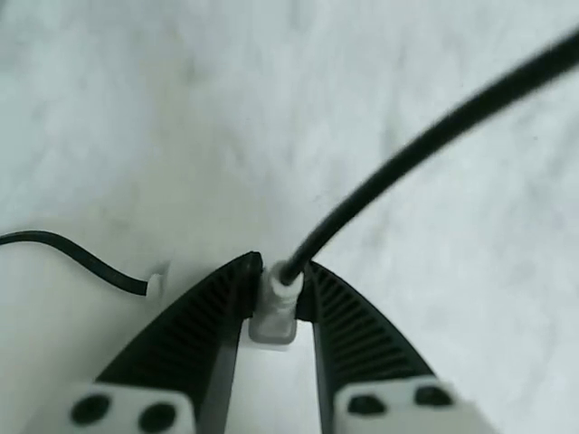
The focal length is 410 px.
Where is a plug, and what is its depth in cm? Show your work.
Position in the image: (271, 316)
Opposite edges: (258, 300), (295, 306)
Size in pixels = sqrt((295 - 258)^2 + (306 - 300)^2) = 37 px
Physical size ≈ 1.2 cm
Distance from the camera = focal length * physical size / size in pixels = 410 * 1.2 / 37 = 13.3 cm
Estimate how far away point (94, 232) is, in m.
0.160
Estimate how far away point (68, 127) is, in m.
0.162
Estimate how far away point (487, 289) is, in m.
0.142
